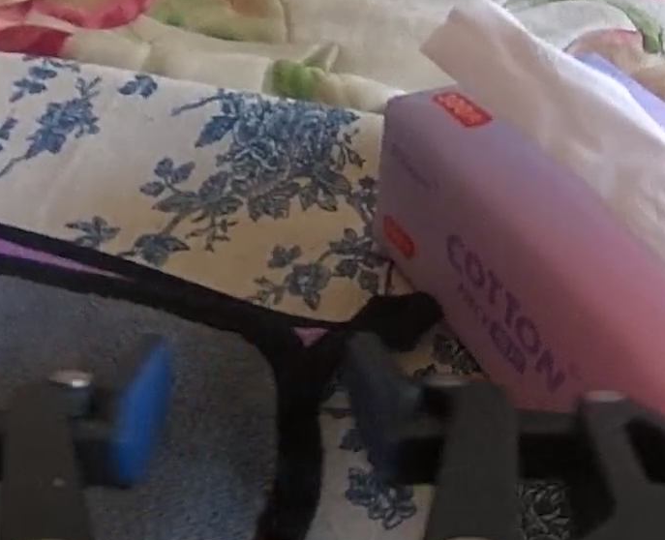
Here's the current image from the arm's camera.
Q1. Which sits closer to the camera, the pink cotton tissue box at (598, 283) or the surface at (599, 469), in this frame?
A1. surface at (599, 469)

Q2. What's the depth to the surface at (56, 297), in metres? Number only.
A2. 0.202

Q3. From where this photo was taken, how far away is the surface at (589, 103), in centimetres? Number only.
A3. 14.8

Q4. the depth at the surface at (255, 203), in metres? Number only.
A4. 0.256

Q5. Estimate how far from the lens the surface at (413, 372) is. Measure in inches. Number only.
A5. 8.1

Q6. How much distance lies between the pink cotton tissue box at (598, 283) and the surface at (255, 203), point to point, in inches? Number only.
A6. 5.5

